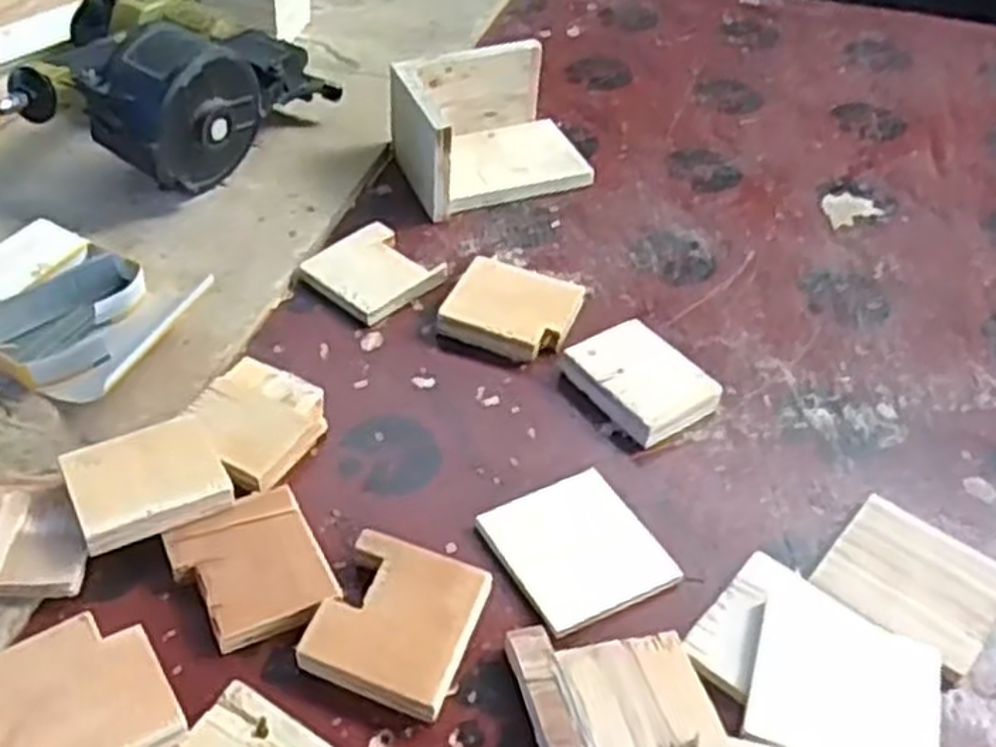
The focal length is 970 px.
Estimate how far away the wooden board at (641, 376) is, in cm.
69.1
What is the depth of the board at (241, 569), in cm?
58.3
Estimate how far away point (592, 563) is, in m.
0.591
